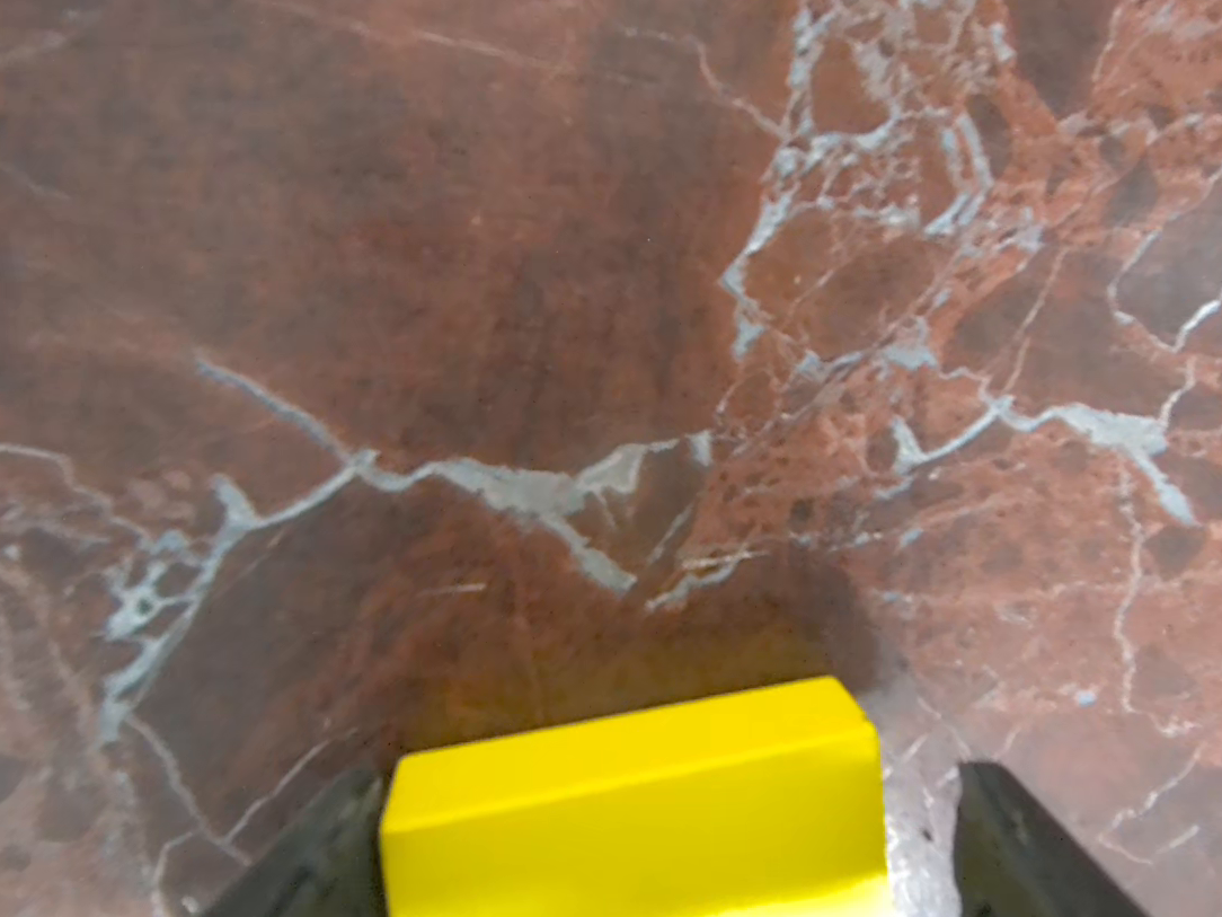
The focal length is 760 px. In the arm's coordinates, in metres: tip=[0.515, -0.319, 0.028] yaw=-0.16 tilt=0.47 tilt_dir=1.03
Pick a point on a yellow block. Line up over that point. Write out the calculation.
Yellow block: pixel (634, 866)
Where the gripper would land: (669, 805)
Gap right in the image: about -0.005 m
Gap up in the image: about -0.002 m
Image right, in the arm's axes = (cos(yaw), sin(yaw)) = (cos(-0.16), sin(-0.16)) = (0.987, -0.159)
Image up, in the arm's axes = (-sin(yaw), cos(yaw)) = (0.159, 0.987)
Move = gap right * image right + gap up * image up = -0.005 * (0.987, -0.159) + (-0.002) * (0.159, 0.987) = (-0.005, -0.001) m
New position = tip + move = (0.515, -0.319) + (-0.005, -0.001) = (0.510, -0.320) m
Distance to move = sqrt((-0.005)^2 + (-0.001)^2) = 0.005 m
Lined up before moving (within 0.02 m)? 0.005 < 0.02, so yes
